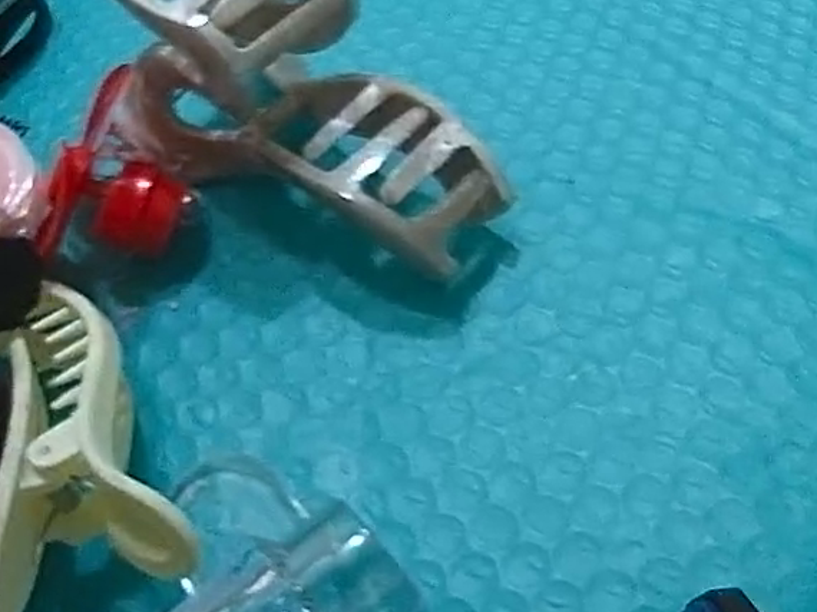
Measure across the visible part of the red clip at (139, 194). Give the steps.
Real size ≈ 3.0 cm
Edges: (62, 147), (182, 220)
Size in the image = √((182 - 62)² + (220 - 147)²) = 140 px
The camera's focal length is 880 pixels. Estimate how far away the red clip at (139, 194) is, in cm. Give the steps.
Distance = focal length · real size / size in the image = 880 · 3.0 / 140 = 18.9 cm
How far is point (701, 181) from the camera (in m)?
0.167
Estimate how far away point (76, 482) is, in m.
0.139
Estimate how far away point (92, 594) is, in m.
0.154
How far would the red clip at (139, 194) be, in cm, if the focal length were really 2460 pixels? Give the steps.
Distance = focal length · real size / size in the image = 2460 · 3.0 / 140 = 52.7 cm
